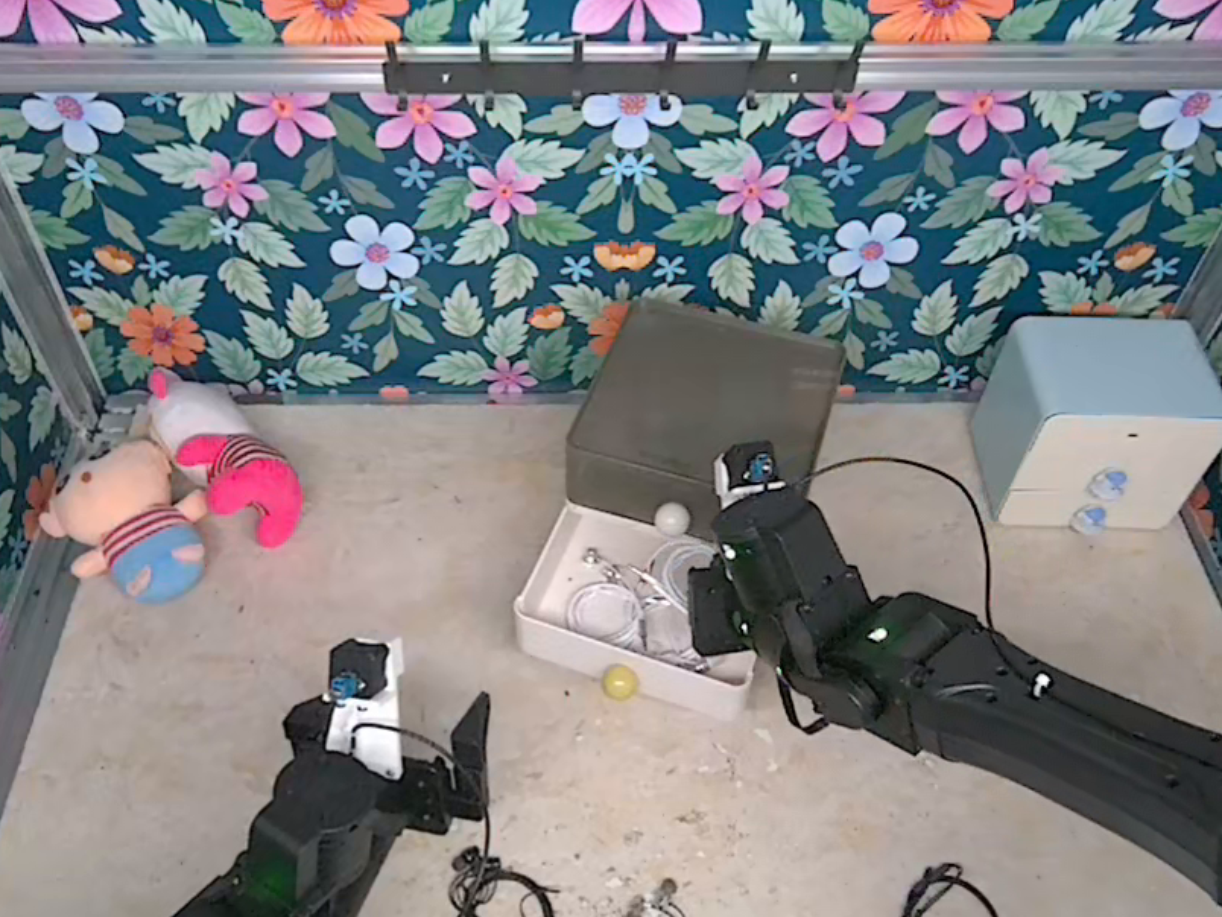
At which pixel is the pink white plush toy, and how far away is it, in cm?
(210, 437), 106.2 cm
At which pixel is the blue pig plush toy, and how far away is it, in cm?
(116, 494), 105.2 cm
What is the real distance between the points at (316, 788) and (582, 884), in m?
0.341
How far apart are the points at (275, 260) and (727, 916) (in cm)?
74.8
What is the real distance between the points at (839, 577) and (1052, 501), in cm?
51.8
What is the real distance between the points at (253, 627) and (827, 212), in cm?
68.4
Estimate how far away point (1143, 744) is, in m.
0.511
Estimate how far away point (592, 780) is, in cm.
95.0
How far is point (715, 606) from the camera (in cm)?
77.9
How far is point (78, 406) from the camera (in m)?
1.243
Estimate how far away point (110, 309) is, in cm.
117.0
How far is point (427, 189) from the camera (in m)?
1.064
